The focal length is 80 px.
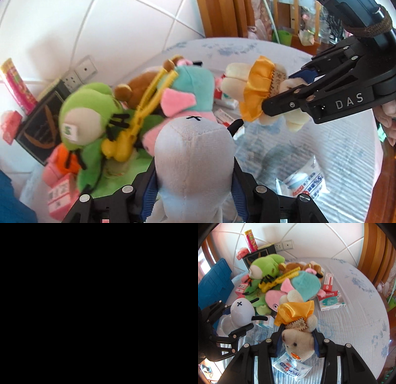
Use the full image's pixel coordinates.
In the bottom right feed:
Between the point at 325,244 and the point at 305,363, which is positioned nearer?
the point at 305,363

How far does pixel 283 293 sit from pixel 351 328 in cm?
27.0

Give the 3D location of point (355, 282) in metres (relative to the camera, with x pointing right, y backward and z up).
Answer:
(0.346, -0.334, 0.143)

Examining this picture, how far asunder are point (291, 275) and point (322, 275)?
102 millimetres

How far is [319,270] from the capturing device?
25.9cm

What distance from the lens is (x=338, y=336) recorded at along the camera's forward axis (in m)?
0.215

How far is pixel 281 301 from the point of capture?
0.125 m

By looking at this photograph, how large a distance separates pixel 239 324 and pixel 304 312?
0.403 ft

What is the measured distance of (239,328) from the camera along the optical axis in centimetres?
11.0

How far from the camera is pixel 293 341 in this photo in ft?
0.283

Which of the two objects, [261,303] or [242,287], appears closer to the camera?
[261,303]

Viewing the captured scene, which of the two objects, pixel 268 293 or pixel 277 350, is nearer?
pixel 277 350

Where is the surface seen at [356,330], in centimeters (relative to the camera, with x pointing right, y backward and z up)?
(22.1, -20.9, -8.8)

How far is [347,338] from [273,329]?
26.7 cm

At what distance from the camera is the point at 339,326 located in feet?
0.763

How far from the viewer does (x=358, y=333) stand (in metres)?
0.202

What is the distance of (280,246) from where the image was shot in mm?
462
